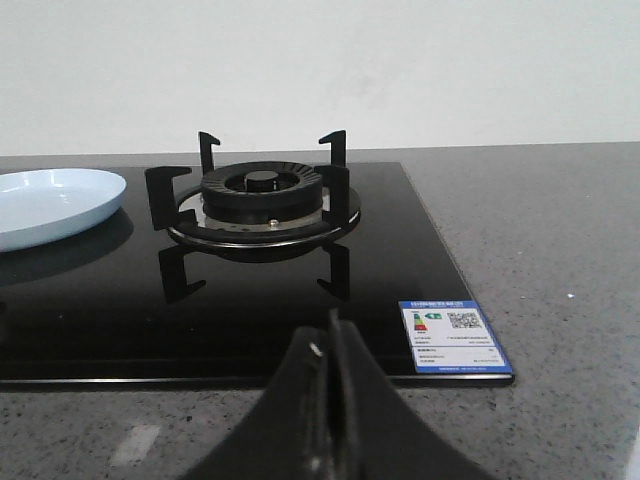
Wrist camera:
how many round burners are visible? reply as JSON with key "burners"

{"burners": 1}

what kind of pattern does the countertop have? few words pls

speckled, granite-like

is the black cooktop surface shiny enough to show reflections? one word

yes

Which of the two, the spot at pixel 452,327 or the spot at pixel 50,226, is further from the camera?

The spot at pixel 50,226.

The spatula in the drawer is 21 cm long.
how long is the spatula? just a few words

21 cm

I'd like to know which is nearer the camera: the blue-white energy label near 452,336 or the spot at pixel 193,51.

The blue-white energy label near 452,336.

